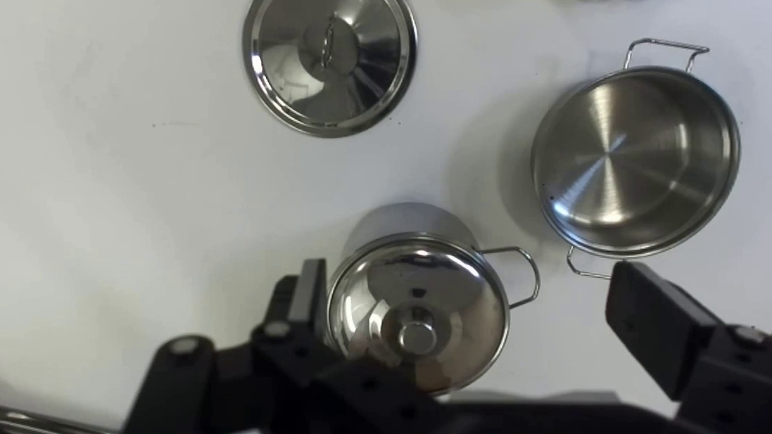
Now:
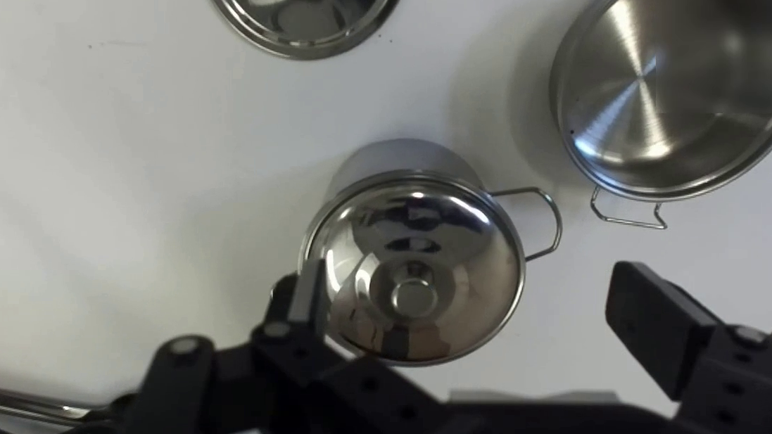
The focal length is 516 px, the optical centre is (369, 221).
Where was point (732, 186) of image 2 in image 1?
[691, 244]
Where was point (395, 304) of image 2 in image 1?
[401, 342]
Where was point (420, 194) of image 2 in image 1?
[423, 252]
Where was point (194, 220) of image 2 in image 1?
[230, 268]
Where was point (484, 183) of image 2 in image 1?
[478, 242]
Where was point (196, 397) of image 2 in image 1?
on the gripper
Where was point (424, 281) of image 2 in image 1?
[426, 324]
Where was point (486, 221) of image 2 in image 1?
[476, 274]
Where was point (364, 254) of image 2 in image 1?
[376, 301]
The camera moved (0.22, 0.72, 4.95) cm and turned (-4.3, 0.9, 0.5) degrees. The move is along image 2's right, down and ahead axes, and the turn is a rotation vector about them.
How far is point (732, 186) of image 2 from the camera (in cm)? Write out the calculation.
In image 1: (691, 244)
Lens distortion: small
Without the rotation = (691, 244) rotated by (4.3, -0.9, -0.5) degrees = (680, 202)
Disparity in x = 680 - 732 = -52 px
Pixels from centre = 680 - 369 = 311 px
Depth = (focal length · move right - pixels from centre · move ahead) / disparity = (516 · 0.22 - 311 · 4.95) / (-52) = (113.52 - 1539.45) / (-52) = -1425.93 / (-52) = 27.4 cm
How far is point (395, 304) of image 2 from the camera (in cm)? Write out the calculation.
In image 1: (401, 342)
Lens distortion: small
Without the rotation = (401, 342) rotated by (4.3, -0.9, -0.5) degrees = (393, 301)
Disparity in y = 301 - 304 = -3 px, too small to triangulate
Depth ≈ 22.6 cm
